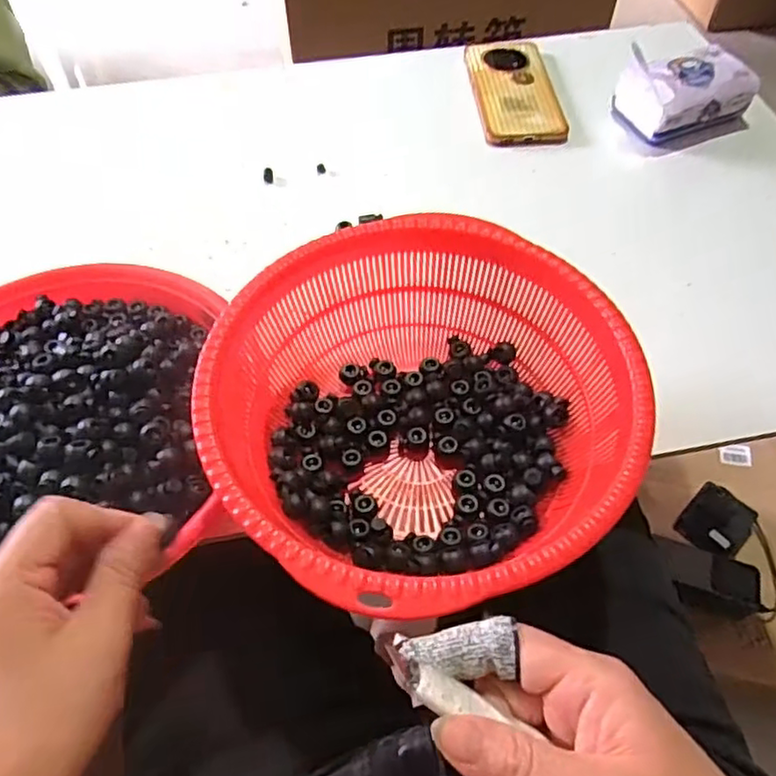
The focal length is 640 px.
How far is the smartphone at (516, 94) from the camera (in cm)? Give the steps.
Edges: (502, 42), (530, 145)
True span parallel to the image plane ≈ 10.6 cm
Span in pixels = sqrt((530 - 502)^2 + (145 - 42)^2) = 107 px
Distance from the camera = focal length * true span / span in pixels = 640 * 10.6 / 107 = 63.4 cm
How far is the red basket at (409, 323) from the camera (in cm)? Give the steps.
Edges: (192, 416), (655, 416)
True span parallel to the image plane ≈ 26.8 cm
Span in pixels = 655 - 192 = 463 px
Distance from the camera = focal length * true span / span in pixels = 640 * 26.8 / 463 = 37.0 cm
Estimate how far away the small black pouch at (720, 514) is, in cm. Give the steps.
Edges: (689, 501), (745, 544)
True span parallel to the image plane ≈ 9.0 cm
Span in pixels = sqrt((745 - 689)^2 + (544 - 501)^2) = 71 px
Distance from the camera = focal length * true span / span in pixels = 640 * 9.0 / 71 = 81.1 cm
